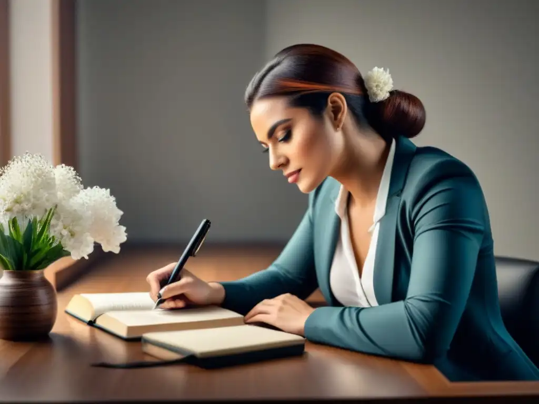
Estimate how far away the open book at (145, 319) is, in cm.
118.3
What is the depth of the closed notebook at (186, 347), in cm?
94.7
